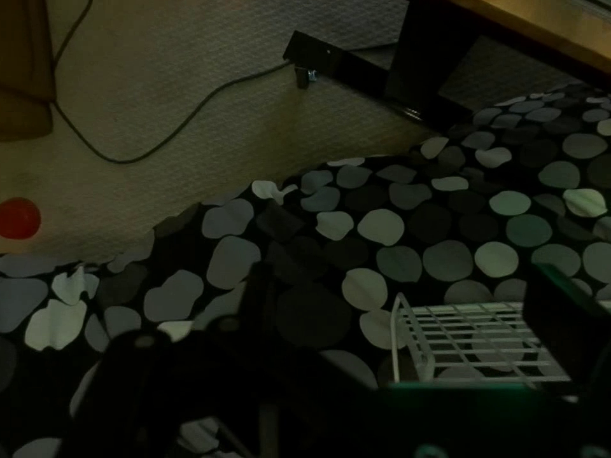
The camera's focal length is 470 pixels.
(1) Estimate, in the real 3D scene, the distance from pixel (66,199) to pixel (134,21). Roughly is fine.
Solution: Approximately 0.5 m.
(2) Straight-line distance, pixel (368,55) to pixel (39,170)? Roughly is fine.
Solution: Approximately 1.0 m.
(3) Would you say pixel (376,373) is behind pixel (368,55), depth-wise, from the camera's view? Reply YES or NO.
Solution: NO.
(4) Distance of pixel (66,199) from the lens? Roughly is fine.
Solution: Approximately 1.3 m.
